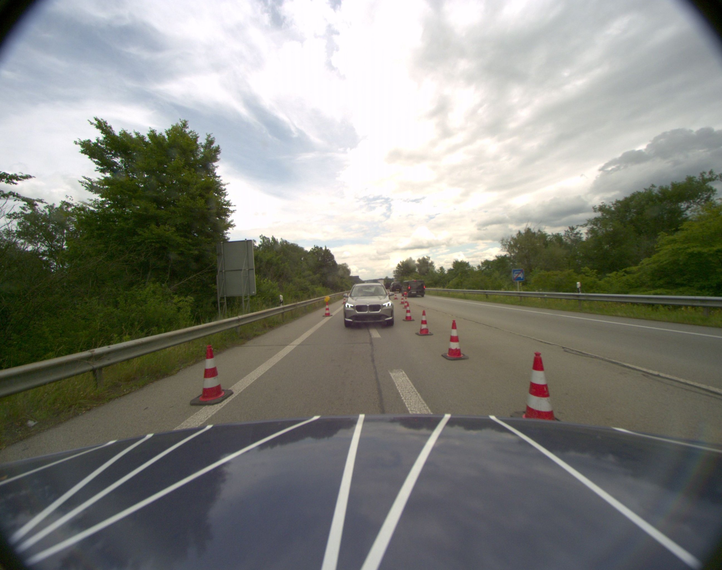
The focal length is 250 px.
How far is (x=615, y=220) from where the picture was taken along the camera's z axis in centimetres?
4705

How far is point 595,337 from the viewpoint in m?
6.85

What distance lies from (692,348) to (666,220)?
66.2 meters

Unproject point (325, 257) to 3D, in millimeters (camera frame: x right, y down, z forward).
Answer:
(-6549, -5366, 45009)

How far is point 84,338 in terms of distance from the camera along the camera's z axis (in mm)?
5891

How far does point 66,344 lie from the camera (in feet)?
18.0

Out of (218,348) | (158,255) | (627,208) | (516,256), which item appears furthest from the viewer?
(627,208)

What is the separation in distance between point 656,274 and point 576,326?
27.0 ft

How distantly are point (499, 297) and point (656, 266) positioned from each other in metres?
8.98

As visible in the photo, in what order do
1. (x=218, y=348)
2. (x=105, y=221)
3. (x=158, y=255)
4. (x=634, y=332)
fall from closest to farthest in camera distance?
1. (x=218, y=348)
2. (x=634, y=332)
3. (x=105, y=221)
4. (x=158, y=255)

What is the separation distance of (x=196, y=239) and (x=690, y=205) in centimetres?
7948

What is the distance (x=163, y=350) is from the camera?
5.03 meters

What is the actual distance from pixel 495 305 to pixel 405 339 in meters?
11.6

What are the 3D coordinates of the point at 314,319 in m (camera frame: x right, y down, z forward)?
(-2.40, 1.62, 12.80)

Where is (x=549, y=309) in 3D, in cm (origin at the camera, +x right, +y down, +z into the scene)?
(933, 106, 1264)

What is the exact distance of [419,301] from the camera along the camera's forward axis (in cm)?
2251

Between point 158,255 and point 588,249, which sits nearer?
point 158,255

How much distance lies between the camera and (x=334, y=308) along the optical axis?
1853 centimetres

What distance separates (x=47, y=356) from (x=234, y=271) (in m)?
6.22

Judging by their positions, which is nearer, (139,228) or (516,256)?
(139,228)

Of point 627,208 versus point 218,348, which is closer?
point 218,348

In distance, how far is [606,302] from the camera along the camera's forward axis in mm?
10254

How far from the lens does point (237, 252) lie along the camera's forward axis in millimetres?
11057
